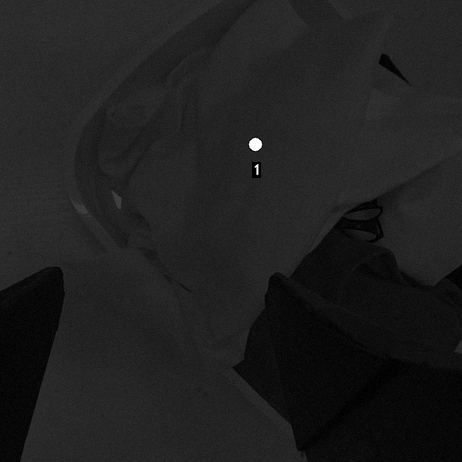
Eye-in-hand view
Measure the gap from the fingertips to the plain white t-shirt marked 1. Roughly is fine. 138 millimeters.
